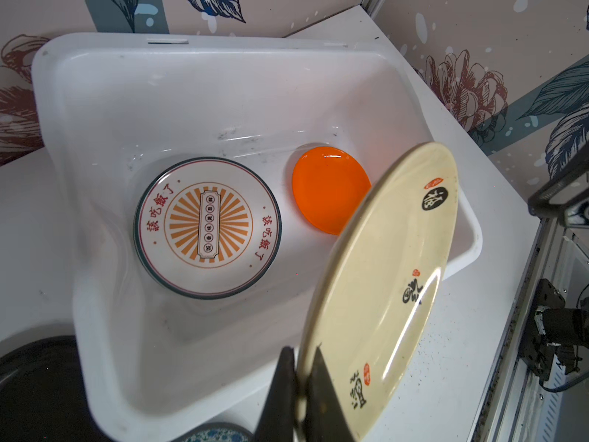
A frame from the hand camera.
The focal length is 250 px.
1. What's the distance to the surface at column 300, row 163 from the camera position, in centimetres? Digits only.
41.5
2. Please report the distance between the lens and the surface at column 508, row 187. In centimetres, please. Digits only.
61.7
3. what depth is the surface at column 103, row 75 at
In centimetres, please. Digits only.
23.5
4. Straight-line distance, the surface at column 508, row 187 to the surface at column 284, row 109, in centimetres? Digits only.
60.7
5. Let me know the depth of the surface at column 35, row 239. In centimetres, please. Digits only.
29.0
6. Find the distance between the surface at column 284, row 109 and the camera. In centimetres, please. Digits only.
38.9
